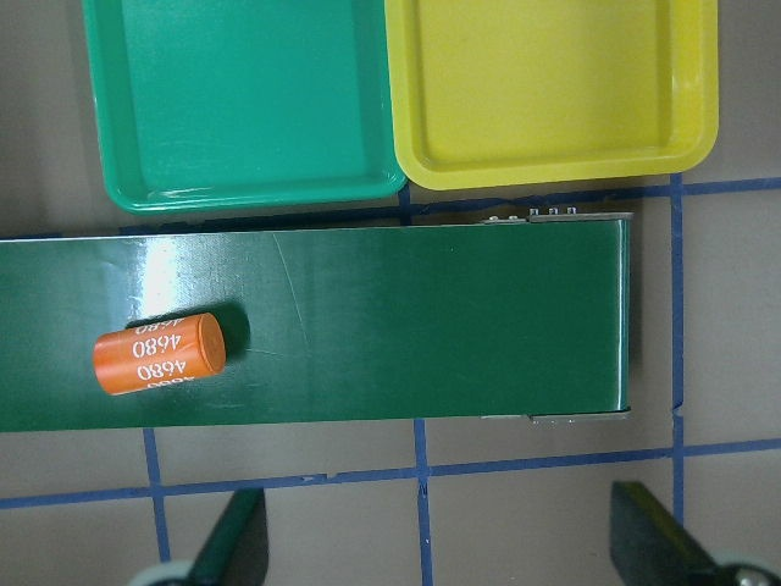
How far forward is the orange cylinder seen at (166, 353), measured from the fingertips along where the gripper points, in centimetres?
25.2 centimetres.

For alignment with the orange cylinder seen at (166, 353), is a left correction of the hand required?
Yes.

